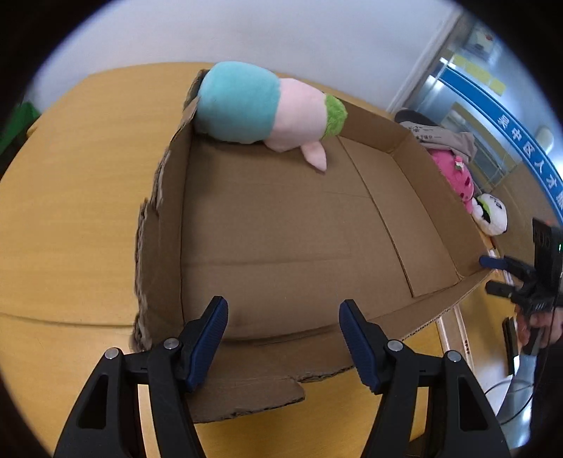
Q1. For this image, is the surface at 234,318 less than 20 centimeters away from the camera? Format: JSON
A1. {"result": true}

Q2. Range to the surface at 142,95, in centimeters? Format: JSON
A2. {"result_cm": 29.8}

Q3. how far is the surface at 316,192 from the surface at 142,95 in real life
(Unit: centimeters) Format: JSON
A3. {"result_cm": 41.8}

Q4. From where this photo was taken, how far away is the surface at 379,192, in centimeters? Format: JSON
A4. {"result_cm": 30.6}

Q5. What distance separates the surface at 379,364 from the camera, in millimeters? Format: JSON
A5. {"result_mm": 67}

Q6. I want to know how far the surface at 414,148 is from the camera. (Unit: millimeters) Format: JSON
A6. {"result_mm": 349}

